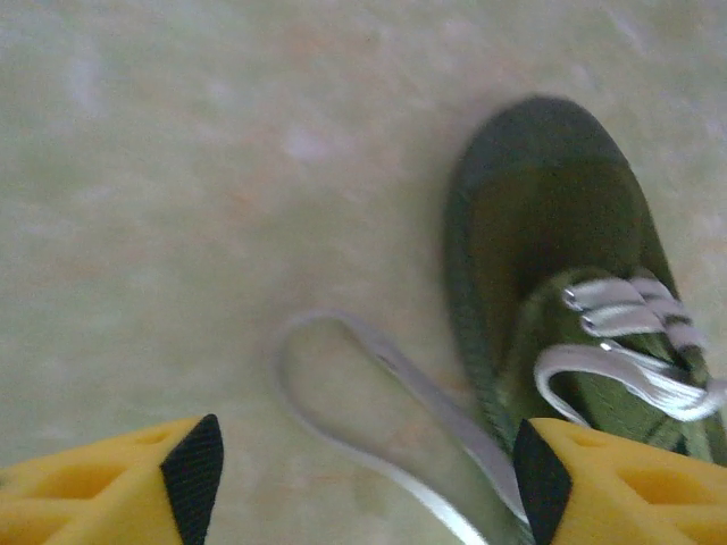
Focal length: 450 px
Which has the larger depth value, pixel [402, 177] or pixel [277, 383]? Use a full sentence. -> Of the two, pixel [402, 177] and pixel [277, 383], the farther is pixel [402, 177].
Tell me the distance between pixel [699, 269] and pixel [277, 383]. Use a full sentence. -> As the crow flies, pixel [699, 269] to pixel [277, 383] is 0.236 meters.
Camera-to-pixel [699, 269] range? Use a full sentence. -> From the viewpoint of this photo, pixel [699, 269] is 0.247 meters away.
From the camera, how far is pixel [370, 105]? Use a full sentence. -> The z-distance from the camera to pixel [370, 105] is 0.225 meters.
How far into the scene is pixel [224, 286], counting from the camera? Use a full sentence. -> The camera sees pixel [224, 286] at a depth of 0.186 meters.
